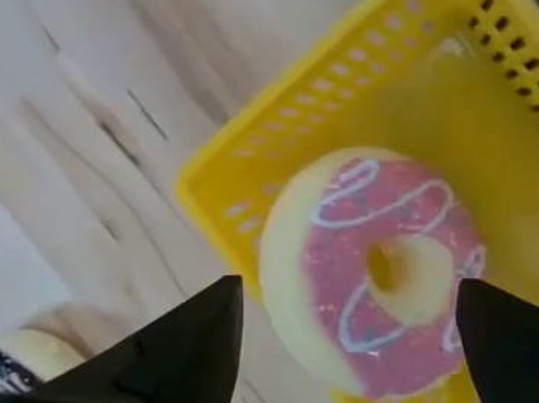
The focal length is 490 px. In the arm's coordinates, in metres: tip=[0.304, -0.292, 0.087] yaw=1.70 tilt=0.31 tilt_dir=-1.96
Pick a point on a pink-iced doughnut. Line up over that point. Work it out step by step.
Pink-iced doughnut: pixel (371, 250)
Spot straight below the gripper: (375, 253)
Gap right in the picture ~ -0.002 m
Gap up in the picture ~ 0.000 m
Picture right, in the arm's axes = (cos(yaw), sin(yaw)) = (cos(1.70), sin(1.70)) = (-0.129, 0.992)
Picture up, in the arm's axes = (-sin(yaw), cos(yaw)) = (-0.992, -0.129)
Move = gap right * picture right + gap up * picture up = -0.002 * (-0.129, 0.992) + 0.000 * (-0.992, -0.129) = (0.000, -0.002) m
Goal = tip + move = (0.304, -0.292) + (0.000, -0.002) = (0.304, -0.294) m
Distance to move = sqrt(0.000**2 + (-0.002)**2) = 0.002 m
Lined up before moving (within 0.02 m)? 0.002 < 0.02, so yes
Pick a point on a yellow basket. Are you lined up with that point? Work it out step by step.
Yellow basket: pixel (444, 77)
Spot straight below the gripper: (375, 253)
Gap right in the picture ~ 0.016 m
Gap up in the picture ~ 0.053 m
Picture right, in the arm's axes = (cos(yaw), sin(yaw)) = (cos(1.70), sin(1.70)) = (-0.129, 0.992)
Picture up, in the arm's axes = (-sin(yaw), cos(yaw)) = (-0.992, -0.129)
Move = gap right * picture right + gap up * picture up = 0.016 * (-0.129, 0.992) + 0.053 * (-0.992, -0.129) = (-0.055, 0.009) m
Goal = tip + move = (0.304, -0.292) + (-0.055, 0.009) = (0.249, -0.283) m
Distance to move = sqrt((-0.055)**2 + 0.009**2) = 0.056 m
Lined up (within 0.02 m)? 0.056 >= 0.02, so no
